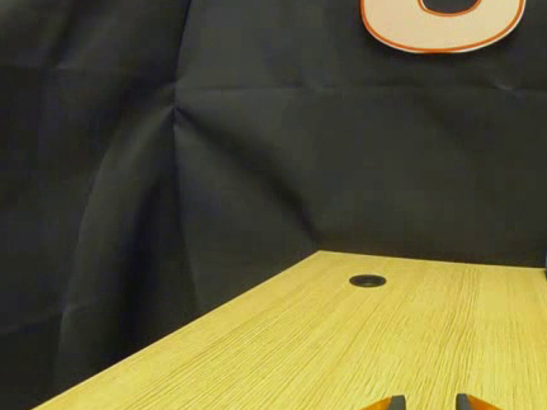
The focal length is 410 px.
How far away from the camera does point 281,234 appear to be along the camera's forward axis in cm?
81.2

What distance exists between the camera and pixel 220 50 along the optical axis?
0.731 meters

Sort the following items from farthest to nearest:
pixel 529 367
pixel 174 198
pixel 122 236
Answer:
pixel 174 198
pixel 122 236
pixel 529 367

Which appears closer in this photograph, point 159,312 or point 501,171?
point 501,171

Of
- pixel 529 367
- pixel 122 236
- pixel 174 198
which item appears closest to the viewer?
pixel 529 367

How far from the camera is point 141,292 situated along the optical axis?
72.7 cm

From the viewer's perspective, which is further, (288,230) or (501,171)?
(288,230)

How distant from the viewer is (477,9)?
541mm

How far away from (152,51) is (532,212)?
745 millimetres

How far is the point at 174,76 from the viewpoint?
2.444 ft

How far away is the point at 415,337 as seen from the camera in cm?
40.9

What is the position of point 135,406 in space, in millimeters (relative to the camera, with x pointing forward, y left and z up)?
(284, 130, -175)

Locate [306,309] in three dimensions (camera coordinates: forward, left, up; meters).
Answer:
(0.514, -0.038, -0.152)

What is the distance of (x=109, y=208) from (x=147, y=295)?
0.665 ft

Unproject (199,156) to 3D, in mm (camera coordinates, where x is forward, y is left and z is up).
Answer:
(791, 149, 105)

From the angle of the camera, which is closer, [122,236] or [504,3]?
[504,3]

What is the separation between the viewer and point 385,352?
0.382 meters

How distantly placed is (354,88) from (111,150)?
1.428ft

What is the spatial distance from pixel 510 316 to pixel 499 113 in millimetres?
368

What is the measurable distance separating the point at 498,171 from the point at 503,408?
46.0cm

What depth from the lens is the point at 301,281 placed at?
636 millimetres

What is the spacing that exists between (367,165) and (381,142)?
0.053m

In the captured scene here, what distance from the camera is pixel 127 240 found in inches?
27.48
